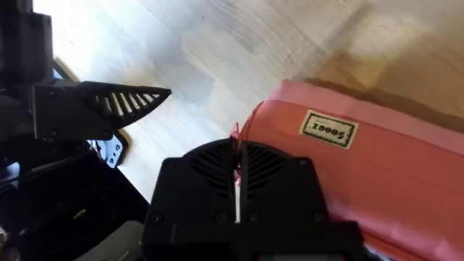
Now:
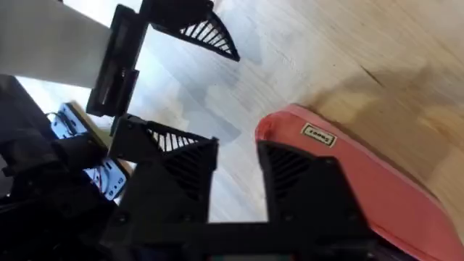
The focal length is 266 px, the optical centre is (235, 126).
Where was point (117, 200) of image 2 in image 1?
[120, 167]
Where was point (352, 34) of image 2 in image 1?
out of view
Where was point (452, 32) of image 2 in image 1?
out of view
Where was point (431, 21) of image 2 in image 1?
out of view
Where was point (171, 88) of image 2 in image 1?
[151, 29]
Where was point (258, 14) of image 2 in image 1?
out of view
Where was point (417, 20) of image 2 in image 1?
out of view
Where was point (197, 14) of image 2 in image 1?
out of view
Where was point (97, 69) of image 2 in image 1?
out of view
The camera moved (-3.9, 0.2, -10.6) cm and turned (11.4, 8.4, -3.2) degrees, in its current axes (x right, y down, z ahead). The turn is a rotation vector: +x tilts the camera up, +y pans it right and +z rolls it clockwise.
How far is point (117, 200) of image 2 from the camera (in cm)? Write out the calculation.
Match in image 1: (120, 167)
Lens distortion: small
Corrected for the turn = (120, 167) rotated by (-11.4, -8.4, 3.2) degrees = (58, 221)
Disparity in x = 58 - 117 = -59 px
Pixels from centre = 58 - 235 = -177 px
Depth = (focal length * move right - pixels from centre * move ahead) / disparity = (266 * (-3.9) - (-177) * (-10.6)) / (-59) = (-1037.4 - 1876.2) / (-59) = -2913.6 / (-59) = 49.4 cm
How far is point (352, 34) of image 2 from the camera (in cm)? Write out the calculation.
Match in image 1: out of view, so can't triangulate
Estimated depth ~ 31.0 cm
